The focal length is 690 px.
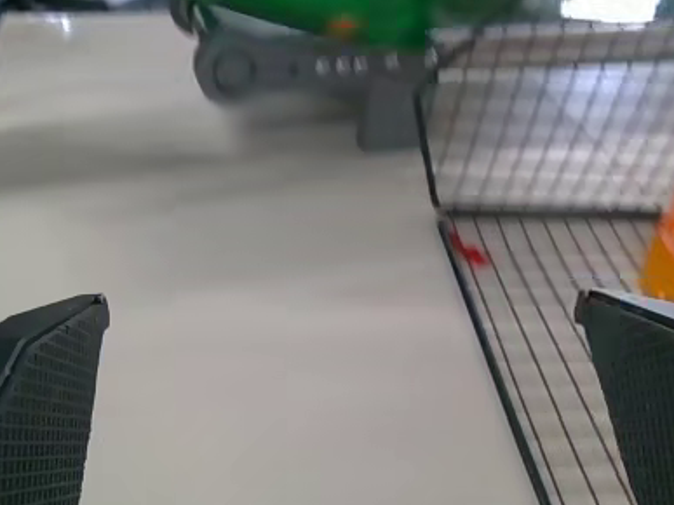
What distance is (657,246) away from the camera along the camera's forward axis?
0.320 meters

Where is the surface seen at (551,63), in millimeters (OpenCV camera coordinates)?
(102, -90, 339)

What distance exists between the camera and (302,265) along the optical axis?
1.040 ft

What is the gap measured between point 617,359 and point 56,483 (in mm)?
72

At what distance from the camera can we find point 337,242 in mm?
334

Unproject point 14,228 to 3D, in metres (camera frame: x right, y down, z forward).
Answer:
(-0.156, -0.012, 0.322)

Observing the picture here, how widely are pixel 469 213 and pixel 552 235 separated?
43 millimetres

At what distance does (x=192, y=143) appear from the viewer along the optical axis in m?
0.400

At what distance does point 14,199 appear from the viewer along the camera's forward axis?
343 millimetres

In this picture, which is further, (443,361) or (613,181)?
(613,181)

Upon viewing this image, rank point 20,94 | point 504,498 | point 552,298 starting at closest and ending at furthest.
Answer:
point 504,498 < point 552,298 < point 20,94

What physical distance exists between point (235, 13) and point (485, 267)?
0.189 meters

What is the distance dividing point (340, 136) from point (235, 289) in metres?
0.157

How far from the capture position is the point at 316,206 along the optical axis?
1.173 feet

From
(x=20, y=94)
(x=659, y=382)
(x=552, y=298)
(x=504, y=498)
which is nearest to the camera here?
(x=659, y=382)

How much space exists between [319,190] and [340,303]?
9.1 centimetres

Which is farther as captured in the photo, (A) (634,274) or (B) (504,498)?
(A) (634,274)

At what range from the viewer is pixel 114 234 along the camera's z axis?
32.5cm

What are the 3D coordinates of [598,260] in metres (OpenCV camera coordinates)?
(0.126, 0.004, 0.343)

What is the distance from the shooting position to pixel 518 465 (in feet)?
0.791

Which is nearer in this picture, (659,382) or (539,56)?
(659,382)

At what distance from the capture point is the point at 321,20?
355 mm

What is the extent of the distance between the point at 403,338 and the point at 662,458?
204 mm
